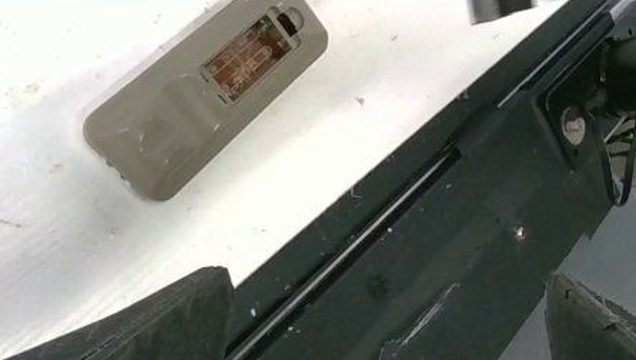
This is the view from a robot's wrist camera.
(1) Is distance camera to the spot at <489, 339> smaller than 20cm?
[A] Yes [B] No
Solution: [B]
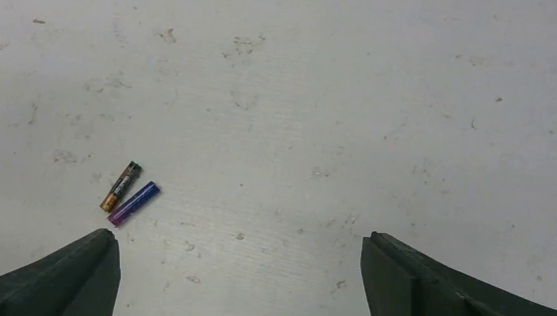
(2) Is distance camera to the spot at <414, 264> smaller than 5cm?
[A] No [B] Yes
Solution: [A]
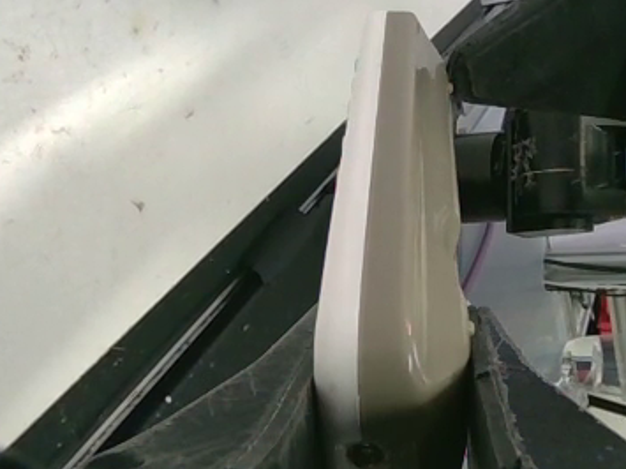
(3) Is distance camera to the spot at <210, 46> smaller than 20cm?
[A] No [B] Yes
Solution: [A]
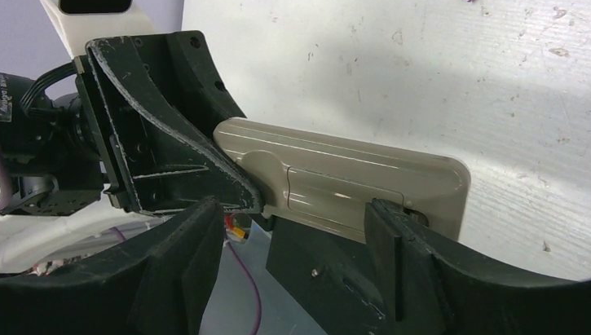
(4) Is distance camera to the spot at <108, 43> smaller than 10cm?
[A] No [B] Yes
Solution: [A]
